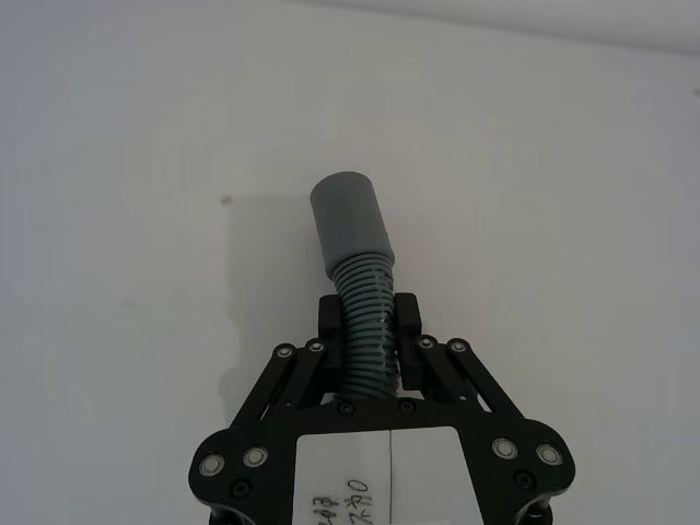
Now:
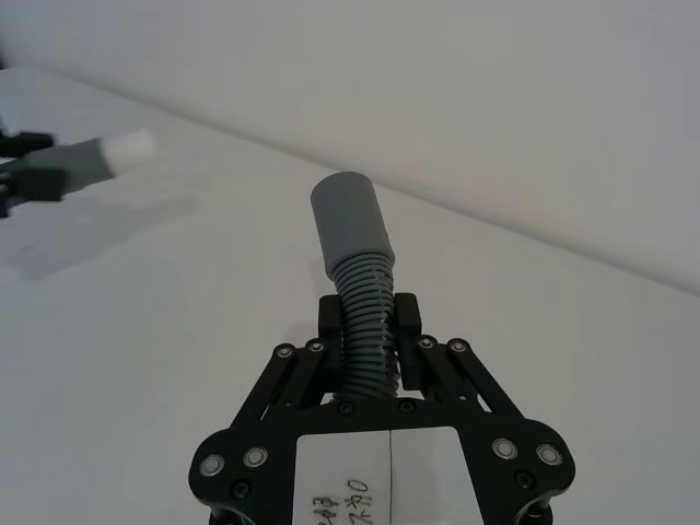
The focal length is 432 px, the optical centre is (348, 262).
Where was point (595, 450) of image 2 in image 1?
[564, 272]
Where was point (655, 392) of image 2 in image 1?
[624, 195]
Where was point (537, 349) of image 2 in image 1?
[488, 167]
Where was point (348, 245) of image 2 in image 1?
moved
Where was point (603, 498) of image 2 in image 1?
[575, 323]
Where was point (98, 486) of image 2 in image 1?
out of view
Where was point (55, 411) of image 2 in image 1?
out of view
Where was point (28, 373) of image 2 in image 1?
out of view
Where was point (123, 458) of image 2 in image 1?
out of view
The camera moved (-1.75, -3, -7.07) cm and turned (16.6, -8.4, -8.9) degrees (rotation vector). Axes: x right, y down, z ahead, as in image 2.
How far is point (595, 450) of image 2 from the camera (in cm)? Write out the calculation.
In image 1: (564, 272)
Lens distortion: small
Corrected for the turn = (564, 272) rotated by (-16.6, 8.4, 8.9) degrees = (653, 454)
Shift in x = 653 − 595 = 58 px
Pixels from centre = 653 − 348 = 305 px
Depth = (focal length × move right − pixels from centre × move ahead) ÷ shift = (432 × (-1.75) − 305 × (-7.07)) ÷ 58 = (-756 − (-2156.35)) ÷ 58 = 1400.35 ÷ 58 = 24.1 cm
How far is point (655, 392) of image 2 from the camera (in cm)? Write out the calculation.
In image 1: (624, 195)
Lens distortion: small
Corrected for the turn = (624, 195) rotated by (-16.6, 8.4, 8.9) degrees = (725, 375)
Shift in x = 725 − 655 = 70 px
Pixels from centre = 725 − 348 = 377 px
Depth = (focal length × move right − pixels from centre × move ahead) ÷ shift = (432 × (-1.75) − 377 × (-7.07)) ÷ 70 = (-756 − (-2665.39)) ÷ 70 = 1909.39 ÷ 70 = 27.3 cm
